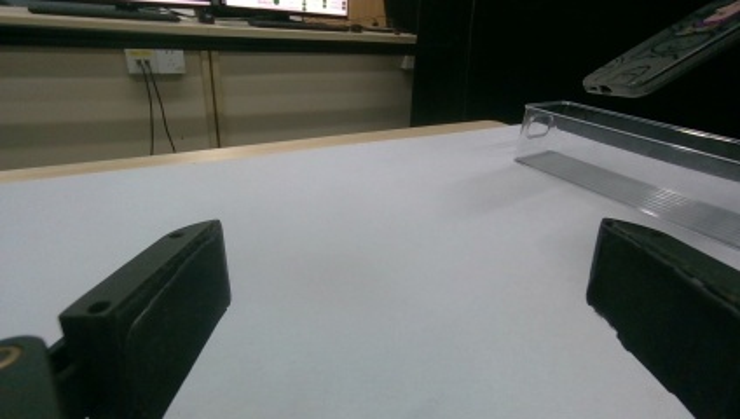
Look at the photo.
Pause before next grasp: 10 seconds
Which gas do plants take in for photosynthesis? Plants take in carbon dioxide for photosynthesis.
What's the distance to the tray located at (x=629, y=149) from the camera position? about 388 millimeters
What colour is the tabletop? The tabletop is white.
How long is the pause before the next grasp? The pause is 10 seconds.
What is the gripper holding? Nothing
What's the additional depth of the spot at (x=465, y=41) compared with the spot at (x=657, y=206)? about 1114 millimeters
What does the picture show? A robot gripper's open black fingers are over a white tabletop, with a clear plastic container and a dark patterned object at the right and a desk with screens behind.
